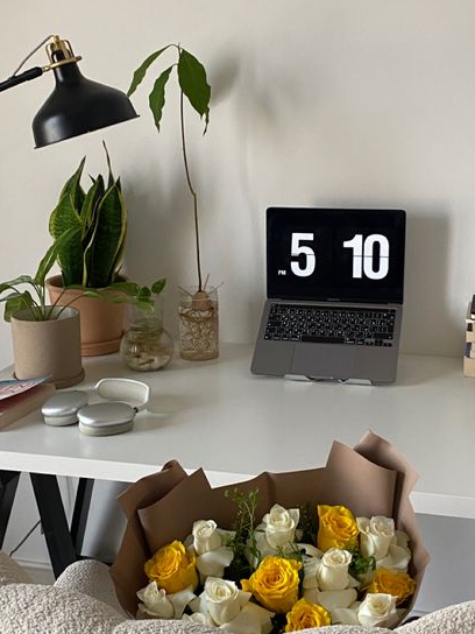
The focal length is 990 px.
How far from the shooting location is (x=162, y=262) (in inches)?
87.4

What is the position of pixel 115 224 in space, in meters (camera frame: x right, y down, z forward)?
(-0.25, -0.19, 2.08)

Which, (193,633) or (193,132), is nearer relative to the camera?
(193,633)

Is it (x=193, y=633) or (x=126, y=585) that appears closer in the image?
(x=193, y=633)

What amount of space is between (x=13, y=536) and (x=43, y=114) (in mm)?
1255

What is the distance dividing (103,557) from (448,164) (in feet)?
4.16

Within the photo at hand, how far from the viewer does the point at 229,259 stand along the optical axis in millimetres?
2174

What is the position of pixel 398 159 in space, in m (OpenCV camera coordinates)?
(0.33, -0.32, 2.02)

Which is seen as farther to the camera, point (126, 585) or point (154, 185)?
point (154, 185)

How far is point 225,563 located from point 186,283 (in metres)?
1.30

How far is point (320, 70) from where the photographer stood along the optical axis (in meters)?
2.02

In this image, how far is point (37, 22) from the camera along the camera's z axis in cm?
217

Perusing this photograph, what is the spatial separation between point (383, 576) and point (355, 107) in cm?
128

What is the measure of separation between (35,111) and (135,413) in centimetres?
83

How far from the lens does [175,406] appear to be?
1.82 meters

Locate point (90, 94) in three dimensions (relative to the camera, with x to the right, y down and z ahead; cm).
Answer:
(-25, -38, 172)

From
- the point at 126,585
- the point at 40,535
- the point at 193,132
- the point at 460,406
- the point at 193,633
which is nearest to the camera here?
the point at 193,633

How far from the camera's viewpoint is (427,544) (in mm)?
2179

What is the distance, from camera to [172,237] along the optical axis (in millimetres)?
2200

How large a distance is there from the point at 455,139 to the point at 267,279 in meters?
0.47

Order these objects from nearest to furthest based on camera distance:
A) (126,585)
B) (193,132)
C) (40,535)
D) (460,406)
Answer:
(126,585), (460,406), (193,132), (40,535)

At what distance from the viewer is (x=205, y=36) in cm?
206

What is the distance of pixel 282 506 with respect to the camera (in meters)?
1.03
